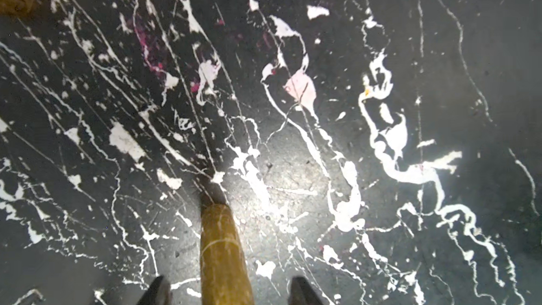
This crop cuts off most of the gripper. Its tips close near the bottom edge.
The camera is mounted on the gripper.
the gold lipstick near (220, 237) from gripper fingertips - 0.028 metres.
